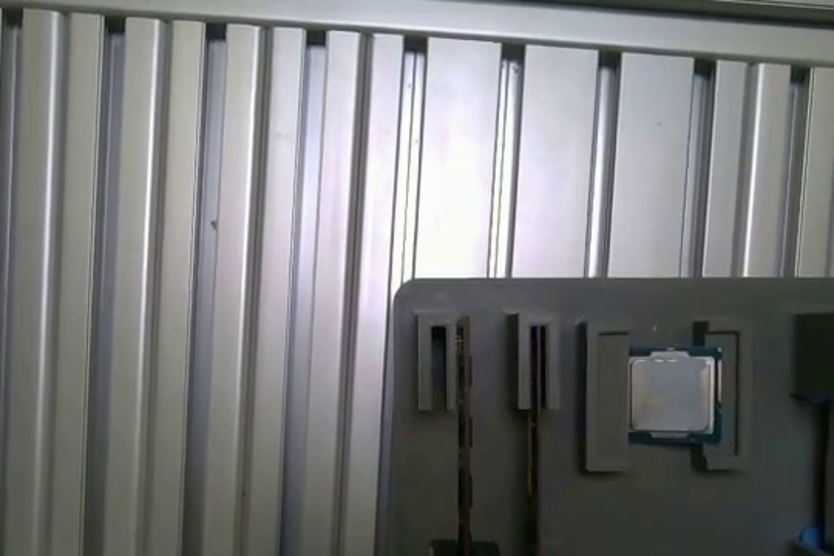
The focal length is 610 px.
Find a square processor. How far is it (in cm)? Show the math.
Location: (674, 383)
Endpoints: (674, 349), (674, 444)
Span in pixels = 444 - 349 = 95 px
Physical span ≈ 3.6 cm
Depth = focal length * physical span / span in pixels = 610 * 3.6 / 95 = 23.1 cm
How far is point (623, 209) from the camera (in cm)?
24.2
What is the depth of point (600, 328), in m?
0.230
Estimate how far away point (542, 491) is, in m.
0.240
